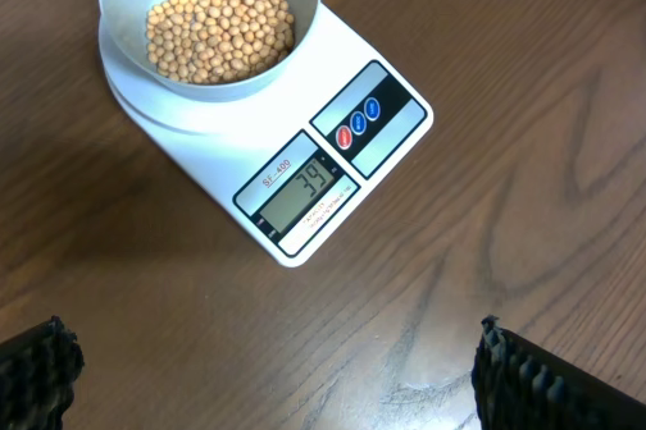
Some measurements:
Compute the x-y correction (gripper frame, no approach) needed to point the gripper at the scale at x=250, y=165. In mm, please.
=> Left: 19 mm / down: 24 mm.
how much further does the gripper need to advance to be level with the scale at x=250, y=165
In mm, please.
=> 180 mm.
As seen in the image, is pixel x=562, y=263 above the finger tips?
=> Yes.
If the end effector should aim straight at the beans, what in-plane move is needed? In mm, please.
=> Left: 37 mm / up: 59 mm.
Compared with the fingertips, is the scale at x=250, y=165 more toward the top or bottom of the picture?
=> Top.
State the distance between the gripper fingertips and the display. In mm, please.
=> 182 mm.
